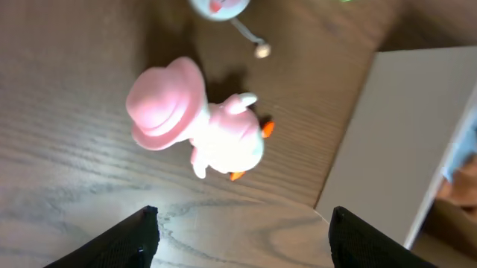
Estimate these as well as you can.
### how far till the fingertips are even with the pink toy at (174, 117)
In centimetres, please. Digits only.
6.9

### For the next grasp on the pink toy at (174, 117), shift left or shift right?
left

